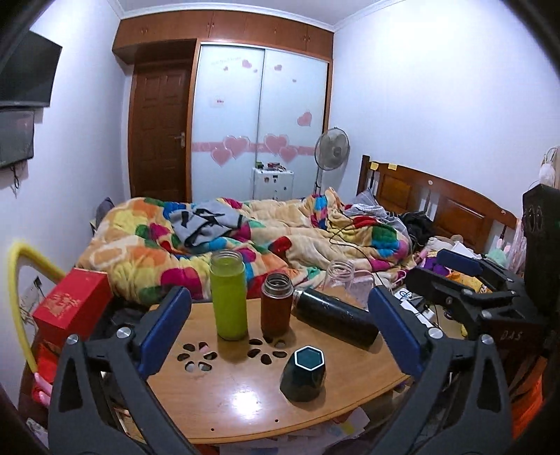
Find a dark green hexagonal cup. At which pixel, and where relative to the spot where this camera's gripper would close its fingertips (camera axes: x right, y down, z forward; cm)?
[303, 373], offset (3.2, 16.4, 11.0)

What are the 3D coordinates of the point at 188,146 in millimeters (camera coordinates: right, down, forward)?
(-912, -787, 1897)

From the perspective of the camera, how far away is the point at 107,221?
2.614 ft

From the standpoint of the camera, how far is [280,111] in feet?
6.792

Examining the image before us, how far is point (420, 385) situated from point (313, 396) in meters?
0.300

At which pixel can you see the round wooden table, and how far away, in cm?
[231, 399], 25.1 cm

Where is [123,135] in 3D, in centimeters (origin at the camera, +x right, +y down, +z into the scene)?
(-199.8, -115.6, 201.6)

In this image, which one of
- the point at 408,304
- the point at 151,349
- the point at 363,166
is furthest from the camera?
the point at 363,166

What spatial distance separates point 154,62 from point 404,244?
126.21 inches

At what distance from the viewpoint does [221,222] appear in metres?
0.921

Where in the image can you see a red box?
(72, 303)

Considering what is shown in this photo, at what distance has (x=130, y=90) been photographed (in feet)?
5.937

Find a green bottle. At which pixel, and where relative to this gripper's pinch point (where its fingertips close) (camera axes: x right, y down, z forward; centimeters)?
[228, 296], offset (-8.4, 8.0, 20.2)

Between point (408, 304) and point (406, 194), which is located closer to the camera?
point (408, 304)

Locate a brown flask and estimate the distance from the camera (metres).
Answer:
[277,305], 0.363 metres

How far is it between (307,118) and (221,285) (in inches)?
90.26

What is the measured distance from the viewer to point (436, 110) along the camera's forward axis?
97.7cm

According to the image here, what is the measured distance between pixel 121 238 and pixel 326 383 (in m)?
0.870

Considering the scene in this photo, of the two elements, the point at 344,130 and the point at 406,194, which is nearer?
the point at 406,194

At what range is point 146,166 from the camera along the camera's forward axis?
232.3 centimetres

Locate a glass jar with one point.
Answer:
[338,277]

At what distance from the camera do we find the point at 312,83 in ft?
6.617

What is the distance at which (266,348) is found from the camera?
0.364 metres
